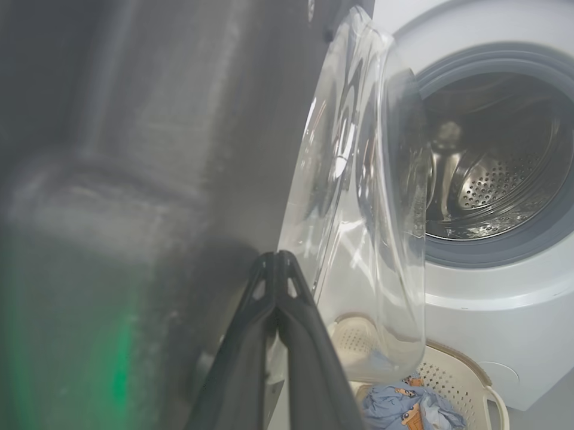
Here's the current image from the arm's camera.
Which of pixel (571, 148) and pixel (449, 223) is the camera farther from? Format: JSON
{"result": "pixel (449, 223)"}
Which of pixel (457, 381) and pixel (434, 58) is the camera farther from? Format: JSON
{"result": "pixel (457, 381)"}
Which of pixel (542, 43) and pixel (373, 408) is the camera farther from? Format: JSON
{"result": "pixel (373, 408)"}
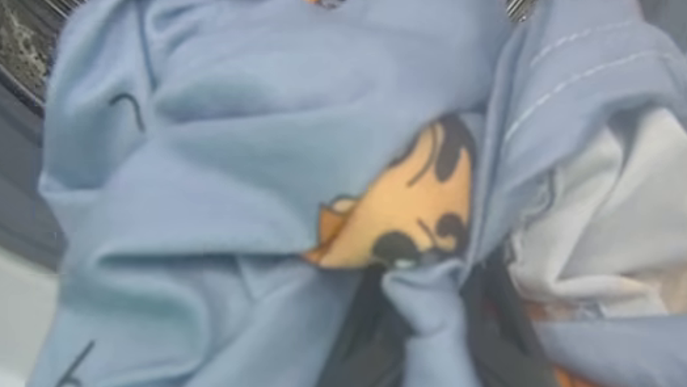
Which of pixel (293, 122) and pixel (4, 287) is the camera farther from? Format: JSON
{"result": "pixel (4, 287)"}
